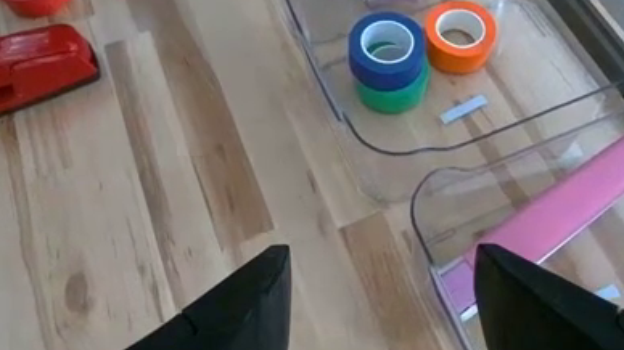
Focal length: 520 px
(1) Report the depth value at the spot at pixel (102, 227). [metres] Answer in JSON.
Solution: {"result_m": 0.417}
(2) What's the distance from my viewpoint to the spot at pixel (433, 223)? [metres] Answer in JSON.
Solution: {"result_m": 0.402}
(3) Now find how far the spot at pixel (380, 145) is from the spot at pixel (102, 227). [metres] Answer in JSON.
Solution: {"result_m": 0.231}
